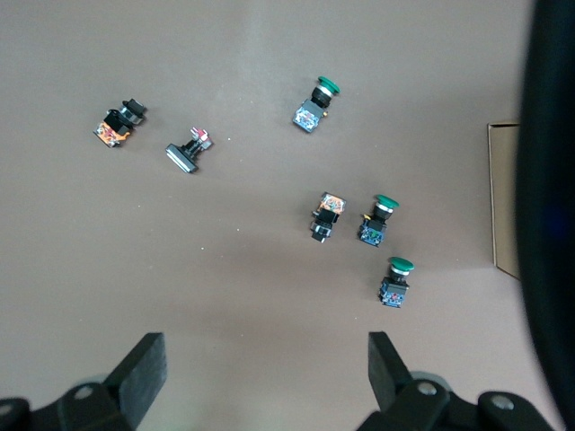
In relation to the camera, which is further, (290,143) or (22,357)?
(22,357)

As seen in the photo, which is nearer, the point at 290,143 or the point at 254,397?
the point at 290,143

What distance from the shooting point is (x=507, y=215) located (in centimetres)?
53.3

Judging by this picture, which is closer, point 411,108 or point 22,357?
point 411,108

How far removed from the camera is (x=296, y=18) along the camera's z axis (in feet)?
1.655

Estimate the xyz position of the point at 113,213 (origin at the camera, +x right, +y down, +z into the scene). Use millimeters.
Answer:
(-283, -6, 555)

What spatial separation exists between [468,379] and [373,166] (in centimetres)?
43.5

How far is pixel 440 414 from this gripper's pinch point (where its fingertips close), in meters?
0.087

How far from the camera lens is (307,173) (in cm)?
55.0

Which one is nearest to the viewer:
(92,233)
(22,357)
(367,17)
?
(367,17)

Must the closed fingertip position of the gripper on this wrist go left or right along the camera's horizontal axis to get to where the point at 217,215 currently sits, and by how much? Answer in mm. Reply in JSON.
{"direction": "left", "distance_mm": 105}

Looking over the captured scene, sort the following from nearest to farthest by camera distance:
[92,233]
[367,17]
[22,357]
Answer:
[367,17] < [92,233] < [22,357]

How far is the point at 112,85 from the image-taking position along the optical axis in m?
0.516

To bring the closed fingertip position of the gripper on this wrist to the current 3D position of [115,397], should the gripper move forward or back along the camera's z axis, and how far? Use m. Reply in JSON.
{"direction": "back", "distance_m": 0.051}

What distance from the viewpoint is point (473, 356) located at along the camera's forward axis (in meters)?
0.624

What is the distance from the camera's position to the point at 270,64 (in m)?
0.516

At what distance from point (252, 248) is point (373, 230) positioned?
0.196 metres

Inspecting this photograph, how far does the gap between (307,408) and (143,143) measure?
545 millimetres

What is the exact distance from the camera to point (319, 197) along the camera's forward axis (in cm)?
55.8

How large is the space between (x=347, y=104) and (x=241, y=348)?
447 millimetres

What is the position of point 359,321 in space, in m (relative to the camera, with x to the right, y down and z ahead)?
(0.122, 0.183, 0.605)

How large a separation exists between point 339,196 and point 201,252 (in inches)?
9.56

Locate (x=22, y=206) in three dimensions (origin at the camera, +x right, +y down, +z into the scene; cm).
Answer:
(-42.7, -1.7, 54.9)

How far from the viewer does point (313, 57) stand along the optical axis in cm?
51.6

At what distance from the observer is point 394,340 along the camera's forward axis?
615mm

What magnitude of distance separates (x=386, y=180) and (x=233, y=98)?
10.69 inches

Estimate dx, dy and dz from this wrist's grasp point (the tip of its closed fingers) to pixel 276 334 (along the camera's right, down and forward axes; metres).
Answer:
(-0.013, 0.146, 0.442)
